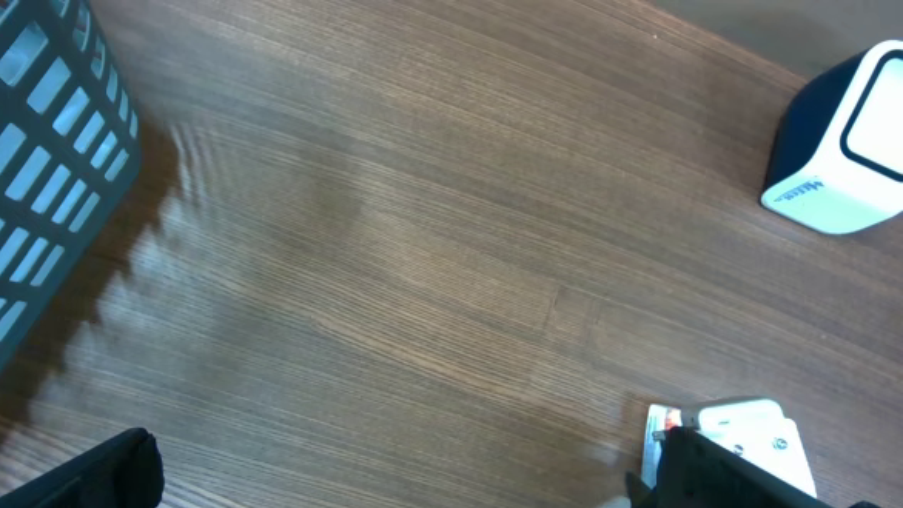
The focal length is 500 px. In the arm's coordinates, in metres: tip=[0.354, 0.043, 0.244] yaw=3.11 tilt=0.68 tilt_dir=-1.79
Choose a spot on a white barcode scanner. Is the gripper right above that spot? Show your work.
White barcode scanner: at (835, 163)
Where the gripper would land: (350, 402)
Error right in the image ≈ 0.352 m
Error up in the image ≈ 0.177 m
Image right, in the arm's axes = (cos(yaw), sin(yaw)) = (cos(3.11), sin(3.11)) = (-1.000, 0.032)
Image up, in the arm's axes = (-sin(yaw), cos(yaw)) = (-0.032, -1.000)
Move = error right × image right + error up × image up = 0.352 × (-1.000, 0.032) + 0.177 × (-0.032, -1.000) = (-0.358, -0.166) m
Goal = tip + move = (0.354, 0.043) + (-0.358, -0.166) = (-0.004, -0.123) m
Length of the move = √((-0.358)² + (-0.166)²) = 0.395 m
Lined up (within 0.02 m)? 0.395 ≥ 0.02, so no
